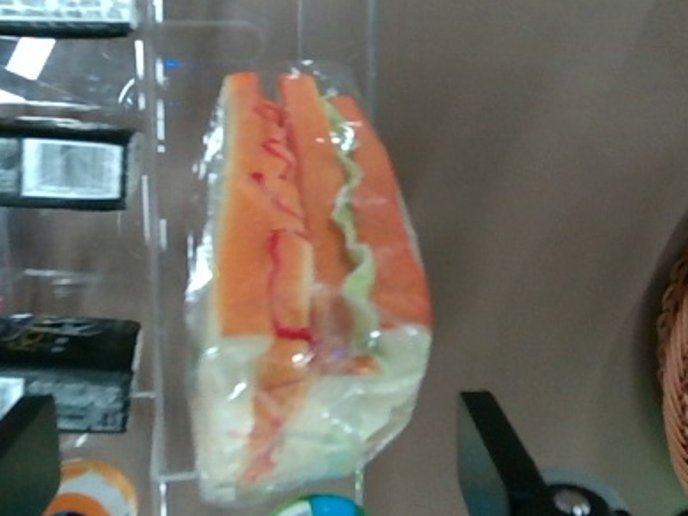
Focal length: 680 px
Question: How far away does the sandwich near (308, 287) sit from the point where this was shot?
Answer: approx. 14.6 cm

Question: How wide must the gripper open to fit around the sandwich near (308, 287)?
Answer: approx. 5.3 cm

